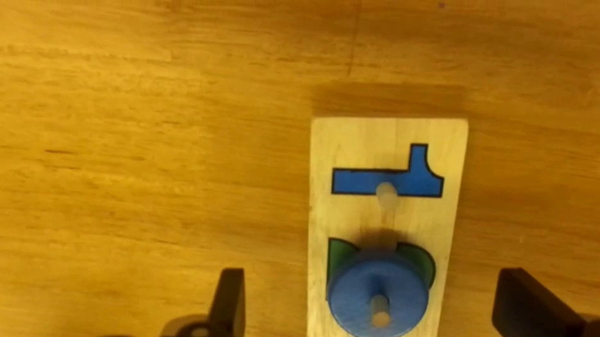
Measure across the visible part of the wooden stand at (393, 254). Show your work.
Actual span ≈ 5.3 cm
Opposite edges: (307, 253), (448, 256)
Span in pixels = √((448 - 307)² + (256 - 253)²) = 141 px
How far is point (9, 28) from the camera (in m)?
0.168
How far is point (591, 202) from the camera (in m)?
0.176
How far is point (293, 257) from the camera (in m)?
0.196
